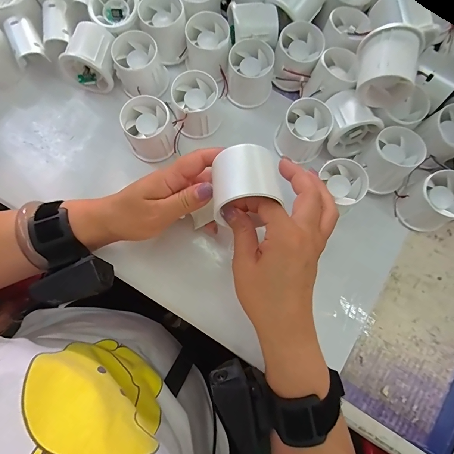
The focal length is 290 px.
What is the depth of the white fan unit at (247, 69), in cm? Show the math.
Edges: (253, 38), (247, 108)
True size ≈ 8.3 cm
Size in pixels = √((253 - 247)² + (108 - 38)²) = 70 px
Depth = focal length × true size / size in pixels = 290 × 8.3 / 70 = 34.4 cm
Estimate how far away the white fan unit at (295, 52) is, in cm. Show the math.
Edges: (312, 23), (278, 88)
True size ≈ 8.7 cm
Size in pixels = √((312 - 278)² + (88 - 23)²) = 73 px
Depth = focal length × true size / size in pixels = 290 × 8.7 / 73 = 34.6 cm
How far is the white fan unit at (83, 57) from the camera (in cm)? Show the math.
Edges: (89, 21), (89, 90)
True size ≈ 8.1 cm
Size in pixels = 90 - 21 = 69 px
Depth = focal length × true size / size in pixels = 290 × 8.1 / 69 = 34.0 cm
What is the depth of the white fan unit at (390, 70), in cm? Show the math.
Edges: (390, 23), (390, 106)
True size ≈ 8.3 cm
Size in pixels = 106 - 23 = 83 px
Depth = focal length × true size / size in pixels = 290 × 8.3 / 83 = 29.0 cm
